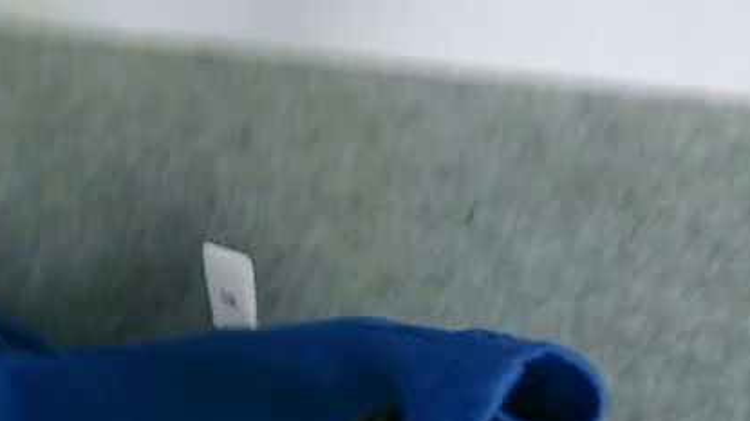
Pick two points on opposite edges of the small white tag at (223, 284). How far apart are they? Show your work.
Physical span ≈ 2.3 cm
Edge pixels: (206, 286), (254, 283)
Span in pixels = √((254 − 206)² + (286 − 283)²) = 48 px
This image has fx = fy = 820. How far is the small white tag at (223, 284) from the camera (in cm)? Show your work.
Distance from the camera = focal length × physical span ÷ span in pixels = 820 × 2.3 ÷ 48 = 39.3 cm
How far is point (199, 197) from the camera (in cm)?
41.7
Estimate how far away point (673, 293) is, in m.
0.379
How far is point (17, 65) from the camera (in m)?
0.465
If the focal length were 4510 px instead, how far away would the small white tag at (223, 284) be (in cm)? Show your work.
Distance from the camera = focal length × physical span ÷ span in pixels = 4510 × 2.3 ÷ 48 = 216.1 cm
